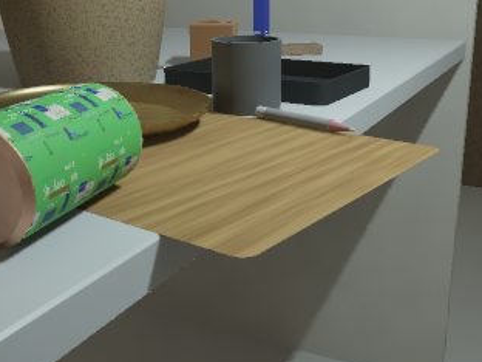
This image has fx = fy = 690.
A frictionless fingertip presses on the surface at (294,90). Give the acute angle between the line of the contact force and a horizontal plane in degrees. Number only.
0

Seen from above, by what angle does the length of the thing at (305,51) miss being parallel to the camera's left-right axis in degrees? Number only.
12

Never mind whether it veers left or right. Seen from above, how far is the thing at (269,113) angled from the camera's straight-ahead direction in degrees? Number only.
46

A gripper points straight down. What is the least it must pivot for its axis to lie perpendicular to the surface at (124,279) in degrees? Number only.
90

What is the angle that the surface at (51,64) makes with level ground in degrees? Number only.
79

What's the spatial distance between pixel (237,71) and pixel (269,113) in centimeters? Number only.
5

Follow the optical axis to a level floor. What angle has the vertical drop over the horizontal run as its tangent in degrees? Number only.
18

